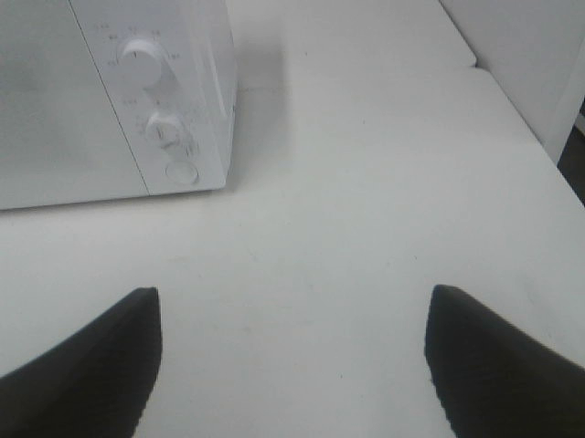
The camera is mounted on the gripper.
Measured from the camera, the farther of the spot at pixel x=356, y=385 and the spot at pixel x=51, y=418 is the spot at pixel x=356, y=385.
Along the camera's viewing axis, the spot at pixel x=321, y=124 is 66 centimetres out.
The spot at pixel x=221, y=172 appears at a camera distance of 53 centimetres.
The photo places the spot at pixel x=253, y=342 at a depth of 42 centimetres.
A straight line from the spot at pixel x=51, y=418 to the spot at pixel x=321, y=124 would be 61 centimetres long.
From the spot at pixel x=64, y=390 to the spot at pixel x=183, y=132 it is 42 centimetres.
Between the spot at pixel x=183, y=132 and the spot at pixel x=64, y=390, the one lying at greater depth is the spot at pixel x=183, y=132.
